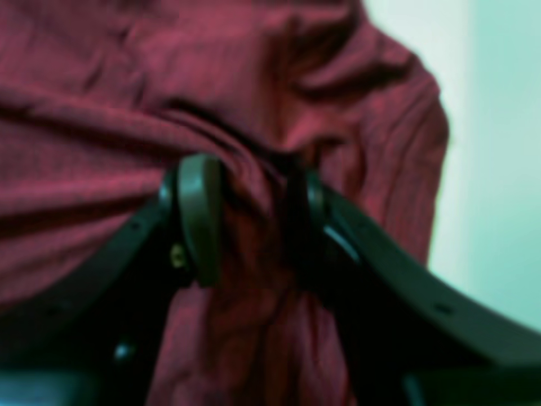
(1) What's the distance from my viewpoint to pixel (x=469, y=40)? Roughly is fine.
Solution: 5 inches
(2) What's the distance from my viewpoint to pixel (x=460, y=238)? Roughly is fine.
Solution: 4 inches
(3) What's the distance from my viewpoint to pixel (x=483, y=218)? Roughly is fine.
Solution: 5 inches
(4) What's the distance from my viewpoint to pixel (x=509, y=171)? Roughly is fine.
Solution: 5 inches
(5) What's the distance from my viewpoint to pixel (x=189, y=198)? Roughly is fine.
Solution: 3 inches
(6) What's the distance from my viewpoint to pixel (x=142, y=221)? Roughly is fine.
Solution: 3 inches
